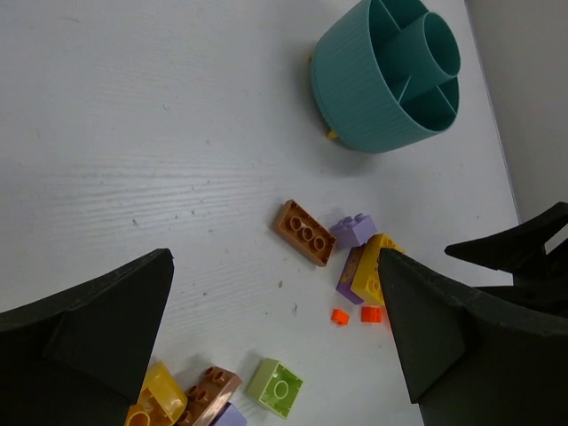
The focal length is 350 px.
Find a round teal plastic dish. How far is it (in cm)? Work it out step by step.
Location: (389, 39)
Edges: (311, 76), (456, 76)
Size in the image = 456 − 311 = 145 px
Physical size ≈ 13.2 cm
Distance from the camera = focal length × physical size ÷ size in the image = 350 × 13.2 ÷ 145 = 31.9 cm
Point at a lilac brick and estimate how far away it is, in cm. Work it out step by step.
Location: (351, 232)
Edges: (336, 238), (374, 223)
Size in the image = √((374 − 336)² + (238 − 223)²) = 41 px
Physical size ≈ 4.1 cm
Distance from the camera = focal length × physical size ÷ size in the image = 350 × 4.1 ÷ 41 = 35.0 cm
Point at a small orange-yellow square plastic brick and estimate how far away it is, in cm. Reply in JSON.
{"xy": [340, 317], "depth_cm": 33.4}
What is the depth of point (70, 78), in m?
0.23
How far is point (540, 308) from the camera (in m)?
0.30
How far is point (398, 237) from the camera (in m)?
0.42
